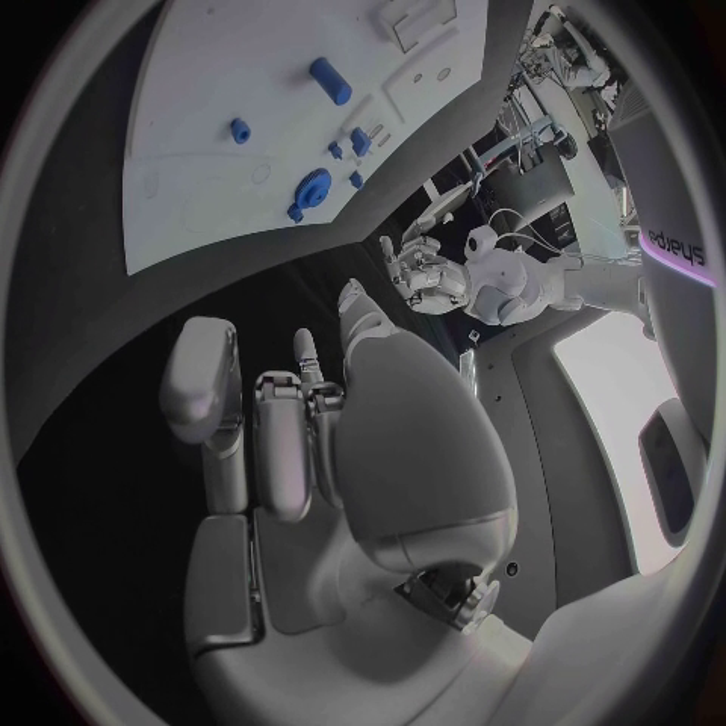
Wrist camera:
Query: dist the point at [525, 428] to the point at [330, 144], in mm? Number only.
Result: 1901
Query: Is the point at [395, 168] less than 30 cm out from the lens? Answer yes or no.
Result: No.
